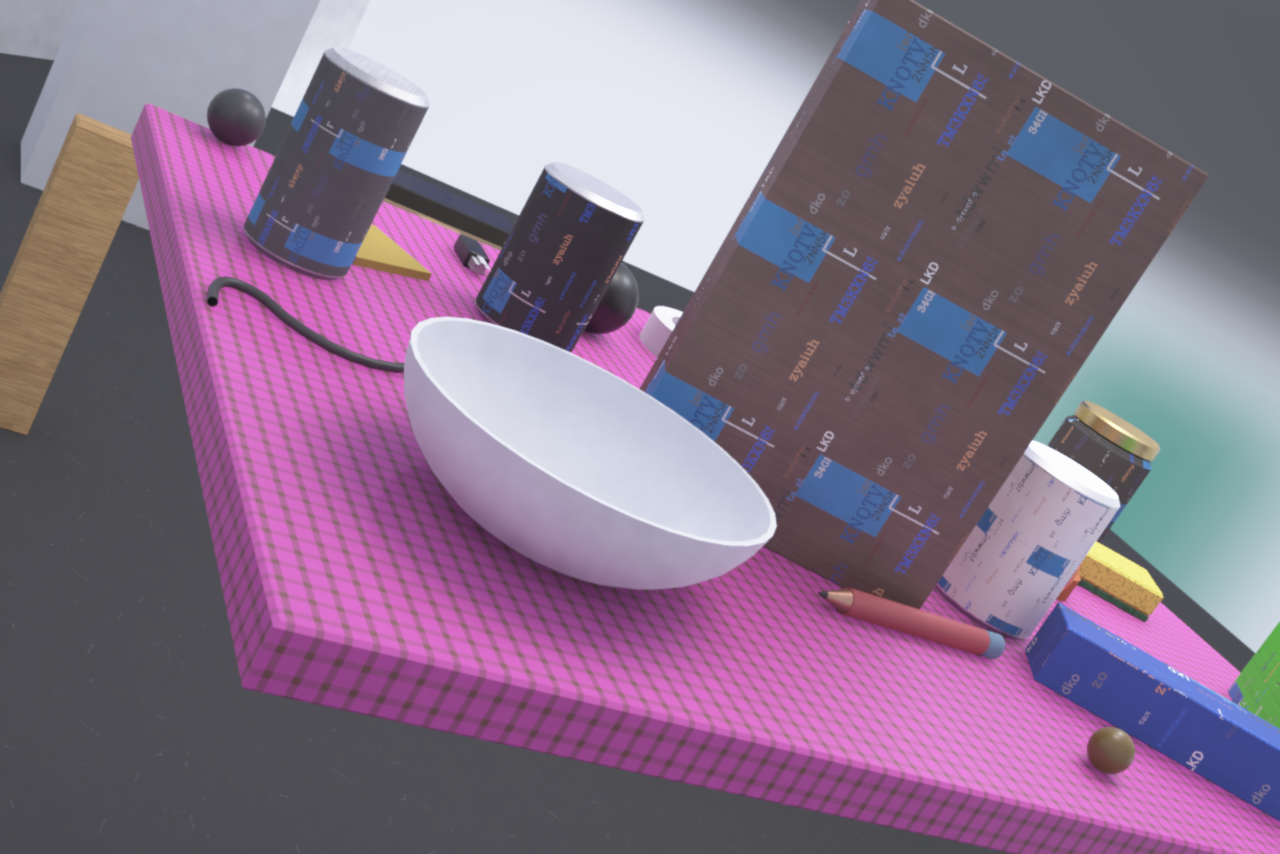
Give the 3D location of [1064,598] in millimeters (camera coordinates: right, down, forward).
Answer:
(315, 127, 1073)

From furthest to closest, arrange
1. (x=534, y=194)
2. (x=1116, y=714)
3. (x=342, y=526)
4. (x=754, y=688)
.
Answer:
(x=534, y=194), (x=1116, y=714), (x=754, y=688), (x=342, y=526)

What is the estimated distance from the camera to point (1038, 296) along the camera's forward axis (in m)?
0.785

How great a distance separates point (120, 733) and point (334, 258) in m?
1.155

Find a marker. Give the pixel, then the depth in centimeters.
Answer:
(915,622), 81.5 centimeters

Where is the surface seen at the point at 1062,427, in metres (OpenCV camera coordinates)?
(0.372, 0.000, 1.274)

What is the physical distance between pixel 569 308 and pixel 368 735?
127.7 centimetres

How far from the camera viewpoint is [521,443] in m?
0.739

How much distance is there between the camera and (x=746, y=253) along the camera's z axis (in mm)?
778

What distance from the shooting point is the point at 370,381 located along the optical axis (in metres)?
0.745

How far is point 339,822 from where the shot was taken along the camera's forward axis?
185.2 centimetres

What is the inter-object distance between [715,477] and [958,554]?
25.2cm

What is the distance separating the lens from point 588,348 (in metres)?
1.024

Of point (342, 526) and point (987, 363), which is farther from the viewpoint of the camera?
point (987, 363)

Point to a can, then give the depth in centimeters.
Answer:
(559,256), 92.3 centimeters

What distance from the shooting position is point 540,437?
747 millimetres

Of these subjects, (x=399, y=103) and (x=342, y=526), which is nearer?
(x=342, y=526)

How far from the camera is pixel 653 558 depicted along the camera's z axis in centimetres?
60.4

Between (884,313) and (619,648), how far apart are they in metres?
0.273
